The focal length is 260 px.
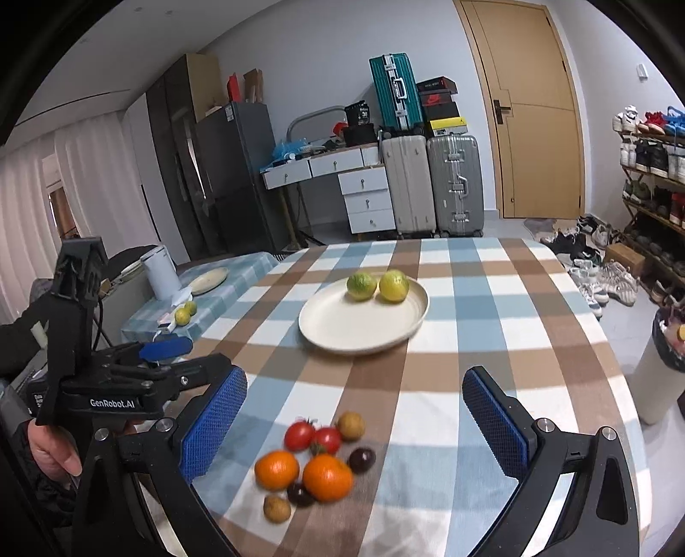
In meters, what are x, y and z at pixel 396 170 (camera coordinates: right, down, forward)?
(0.276, -0.835, 1.592)

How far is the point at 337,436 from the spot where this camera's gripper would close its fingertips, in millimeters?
122

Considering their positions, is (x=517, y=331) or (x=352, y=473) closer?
(x=352, y=473)

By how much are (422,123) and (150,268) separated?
179.2 centimetres

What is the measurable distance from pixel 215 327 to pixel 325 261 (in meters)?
0.301

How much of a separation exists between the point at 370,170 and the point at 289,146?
0.782 m

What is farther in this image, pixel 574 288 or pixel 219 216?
pixel 219 216

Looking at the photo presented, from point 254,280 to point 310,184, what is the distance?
1.511 metres

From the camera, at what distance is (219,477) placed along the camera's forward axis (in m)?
0.197

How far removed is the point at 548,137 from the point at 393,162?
1438 mm

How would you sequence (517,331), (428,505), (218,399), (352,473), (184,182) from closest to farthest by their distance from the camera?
(218,399) < (428,505) < (352,473) < (517,331) < (184,182)

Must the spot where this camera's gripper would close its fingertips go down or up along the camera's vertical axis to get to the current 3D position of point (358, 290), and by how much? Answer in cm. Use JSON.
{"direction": "up", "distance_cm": 4.6}

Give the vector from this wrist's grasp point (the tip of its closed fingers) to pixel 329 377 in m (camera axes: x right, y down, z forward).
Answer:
(-0.032, 0.061, 0.178)

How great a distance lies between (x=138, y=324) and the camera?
2.601 ft

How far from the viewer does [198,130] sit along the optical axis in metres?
1.645

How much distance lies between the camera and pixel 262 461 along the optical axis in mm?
186

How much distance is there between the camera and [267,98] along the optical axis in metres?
1.856

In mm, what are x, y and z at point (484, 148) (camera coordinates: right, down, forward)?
(1057, -1202, 1705)

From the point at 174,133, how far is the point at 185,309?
7.769 feet

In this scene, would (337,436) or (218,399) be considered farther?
(337,436)

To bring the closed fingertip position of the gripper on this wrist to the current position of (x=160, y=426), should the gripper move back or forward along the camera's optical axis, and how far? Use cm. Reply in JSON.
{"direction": "back", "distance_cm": 6.8}

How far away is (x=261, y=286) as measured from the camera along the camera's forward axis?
0.587 meters

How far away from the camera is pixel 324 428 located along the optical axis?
0.713 ft

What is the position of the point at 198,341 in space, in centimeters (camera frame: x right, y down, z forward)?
(-30.0, 8.7, 43.5)

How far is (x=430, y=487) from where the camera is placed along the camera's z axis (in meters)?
0.168

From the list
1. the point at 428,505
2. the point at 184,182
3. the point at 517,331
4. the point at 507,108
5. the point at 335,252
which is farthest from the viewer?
the point at 184,182

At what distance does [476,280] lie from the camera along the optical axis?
423 millimetres
